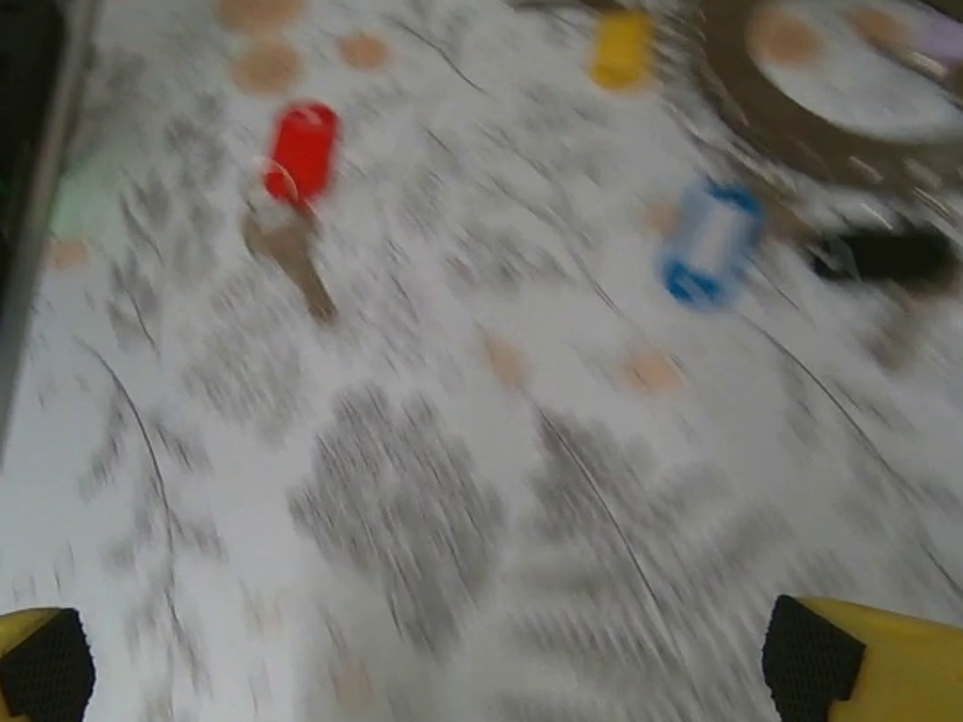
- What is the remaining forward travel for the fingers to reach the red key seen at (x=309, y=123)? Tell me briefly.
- 20 centimeters in the pointing direction.
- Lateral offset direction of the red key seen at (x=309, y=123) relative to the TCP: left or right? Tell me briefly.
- It's left for the red key seen at (x=309, y=123).
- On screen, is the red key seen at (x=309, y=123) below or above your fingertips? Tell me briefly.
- In the shot, the red key seen at (x=309, y=123) is above the fingertips.
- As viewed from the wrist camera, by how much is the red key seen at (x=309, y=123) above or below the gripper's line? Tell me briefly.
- I'd say 5 centimeters up.
